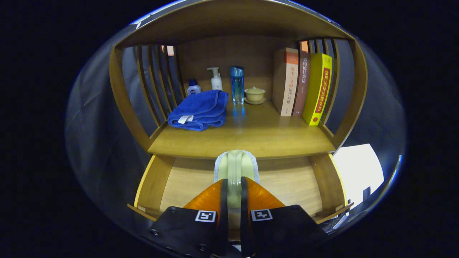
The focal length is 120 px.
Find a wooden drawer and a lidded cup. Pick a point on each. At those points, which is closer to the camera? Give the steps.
Wooden drawer: at (153, 183), depth ~ 24.8 cm
Lidded cup: at (255, 94), depth ~ 41.8 cm
Comparison: 24.8 < 41.8
Closer: wooden drawer
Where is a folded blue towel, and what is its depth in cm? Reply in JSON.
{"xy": [199, 109], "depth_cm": 33.1}
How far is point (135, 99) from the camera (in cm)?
24.6
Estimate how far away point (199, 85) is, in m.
0.477
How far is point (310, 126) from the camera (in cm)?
32.1
